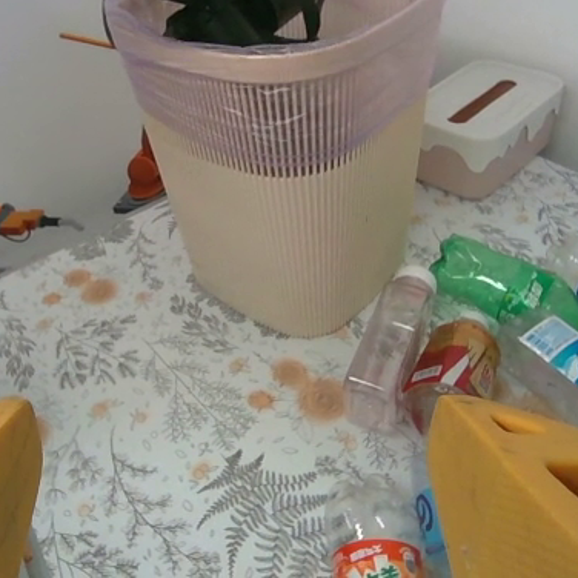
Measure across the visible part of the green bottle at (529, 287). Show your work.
Actual span ~ 4.9 cm
Edges: (516, 316), (538, 268)
Span in pixels = sqrt((538 - 516)**2 + (316 - 268)**2) = 53 px
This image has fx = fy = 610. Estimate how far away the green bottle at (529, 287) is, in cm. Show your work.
Depth = focal length * actual span / span in pixels = 610 * 4.9 / 53 = 56.4 cm
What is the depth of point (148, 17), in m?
0.520
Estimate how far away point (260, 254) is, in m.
0.524
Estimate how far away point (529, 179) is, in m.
0.741
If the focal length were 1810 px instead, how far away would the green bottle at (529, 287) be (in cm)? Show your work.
Depth = focal length * actual span / span in pixels = 1810 * 4.9 / 53 = 167.3 cm
